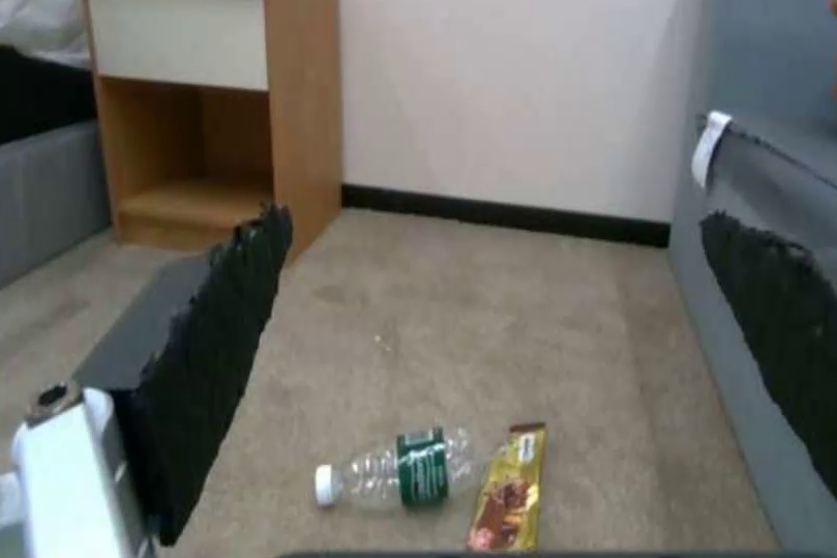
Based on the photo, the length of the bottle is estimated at 19.7 cm.
